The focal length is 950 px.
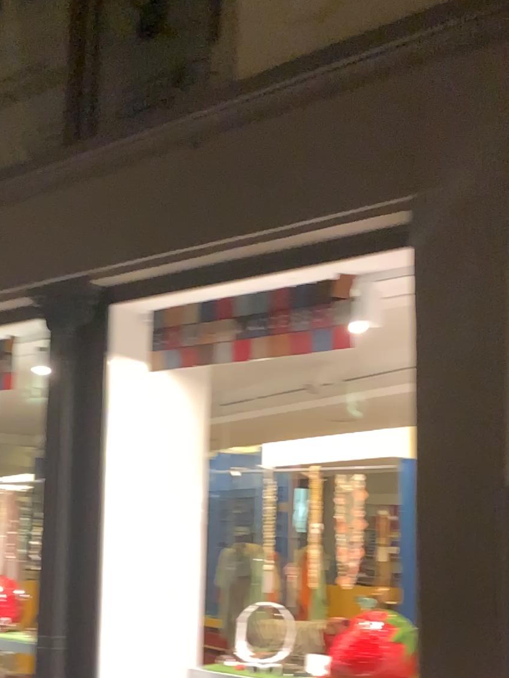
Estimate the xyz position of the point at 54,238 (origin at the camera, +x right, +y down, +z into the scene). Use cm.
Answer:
(-96, -48, 455)

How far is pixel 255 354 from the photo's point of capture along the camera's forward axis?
393 centimetres

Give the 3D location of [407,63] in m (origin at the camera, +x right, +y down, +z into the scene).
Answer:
(0.54, -0.97, 3.48)

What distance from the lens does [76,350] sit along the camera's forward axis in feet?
14.8

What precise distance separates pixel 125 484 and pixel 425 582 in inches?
75.7

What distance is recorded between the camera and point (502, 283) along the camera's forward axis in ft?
10.3

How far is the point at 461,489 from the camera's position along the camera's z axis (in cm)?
309

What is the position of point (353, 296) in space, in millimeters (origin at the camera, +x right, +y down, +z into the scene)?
(397, -168, 3860)

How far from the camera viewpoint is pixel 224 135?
13.0ft

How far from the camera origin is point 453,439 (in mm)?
3143

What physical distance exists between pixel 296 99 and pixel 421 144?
0.61 metres

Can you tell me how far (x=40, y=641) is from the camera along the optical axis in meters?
4.30

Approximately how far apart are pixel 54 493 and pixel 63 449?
0.71 feet

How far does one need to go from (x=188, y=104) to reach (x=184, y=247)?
0.62 m

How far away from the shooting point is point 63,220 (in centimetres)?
453

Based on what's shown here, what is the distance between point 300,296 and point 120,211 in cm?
94

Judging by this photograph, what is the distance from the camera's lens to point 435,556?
122 inches
